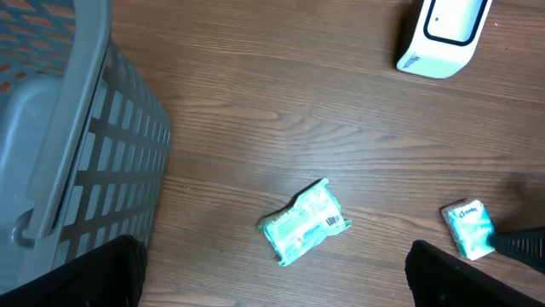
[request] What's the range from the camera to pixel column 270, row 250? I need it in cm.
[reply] That's 40.8 cm.
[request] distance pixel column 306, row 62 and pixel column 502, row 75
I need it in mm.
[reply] Somewhere around 324 mm.
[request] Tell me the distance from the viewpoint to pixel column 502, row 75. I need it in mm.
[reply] That's 448 mm.
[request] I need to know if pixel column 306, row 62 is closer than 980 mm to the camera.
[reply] Yes.
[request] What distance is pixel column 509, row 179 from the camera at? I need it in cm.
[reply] Roughly 43.2 cm from the viewpoint.
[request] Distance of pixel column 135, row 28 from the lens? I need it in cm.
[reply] Its depth is about 43.3 cm.
